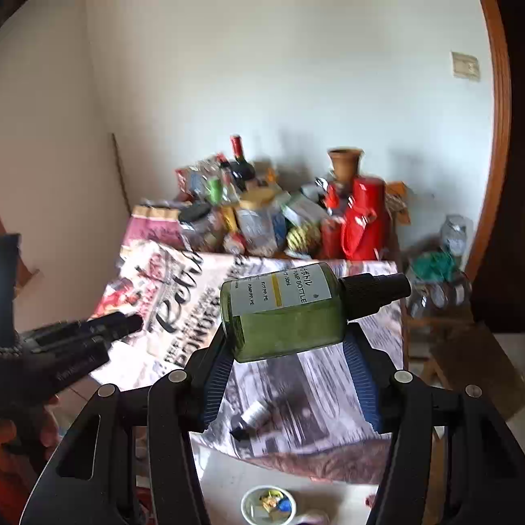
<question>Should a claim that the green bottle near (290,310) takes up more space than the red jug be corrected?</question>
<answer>yes</answer>
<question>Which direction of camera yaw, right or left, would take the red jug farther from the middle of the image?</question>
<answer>left</answer>
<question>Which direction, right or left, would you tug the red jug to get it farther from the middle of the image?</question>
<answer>right</answer>
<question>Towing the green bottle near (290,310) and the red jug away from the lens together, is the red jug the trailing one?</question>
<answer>no</answer>
